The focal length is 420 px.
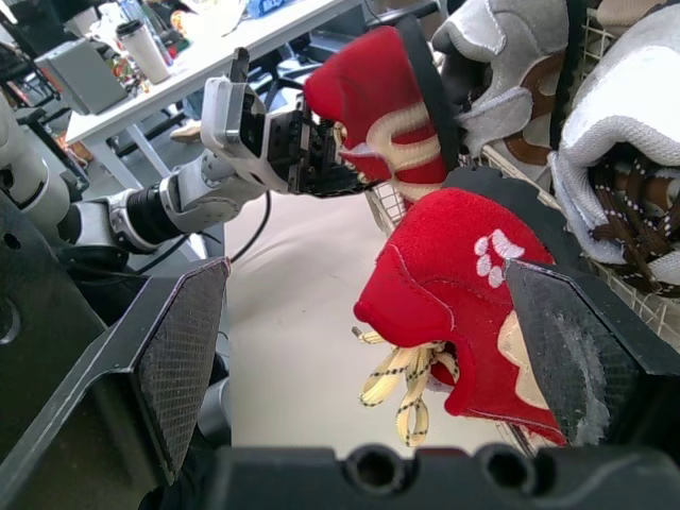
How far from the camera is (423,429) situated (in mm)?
156

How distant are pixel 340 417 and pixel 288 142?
0.203 meters

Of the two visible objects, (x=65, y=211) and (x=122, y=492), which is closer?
(x=122, y=492)

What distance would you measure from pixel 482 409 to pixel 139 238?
1.171ft

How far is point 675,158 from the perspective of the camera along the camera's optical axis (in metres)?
0.108

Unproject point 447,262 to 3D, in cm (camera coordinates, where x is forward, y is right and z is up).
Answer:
(13.0, 3.4, -0.3)

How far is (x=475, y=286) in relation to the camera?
0.421 feet

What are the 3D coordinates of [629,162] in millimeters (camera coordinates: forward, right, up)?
(134, 95, 30)

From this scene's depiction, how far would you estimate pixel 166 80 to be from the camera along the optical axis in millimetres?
1282

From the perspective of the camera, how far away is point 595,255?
5.62 inches

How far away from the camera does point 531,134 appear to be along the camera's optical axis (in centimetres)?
23.2

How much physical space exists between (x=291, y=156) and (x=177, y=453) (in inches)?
9.71

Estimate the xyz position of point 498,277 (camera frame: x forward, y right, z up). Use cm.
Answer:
(12.8, 5.0, -0.7)

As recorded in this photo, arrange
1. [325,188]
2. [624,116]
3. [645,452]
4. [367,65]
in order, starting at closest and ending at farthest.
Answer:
[645,452] → [624,116] → [367,65] → [325,188]

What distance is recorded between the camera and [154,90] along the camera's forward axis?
48.72 inches

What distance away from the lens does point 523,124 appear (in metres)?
0.218

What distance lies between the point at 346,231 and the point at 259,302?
0.118 meters

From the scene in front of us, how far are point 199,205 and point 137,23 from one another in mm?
1107

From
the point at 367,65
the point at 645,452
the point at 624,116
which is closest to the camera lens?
the point at 645,452

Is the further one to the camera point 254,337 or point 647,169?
point 254,337

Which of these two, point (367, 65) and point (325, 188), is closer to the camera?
point (367, 65)

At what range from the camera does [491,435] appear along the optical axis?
26.6 centimetres

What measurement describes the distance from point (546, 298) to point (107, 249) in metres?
0.385
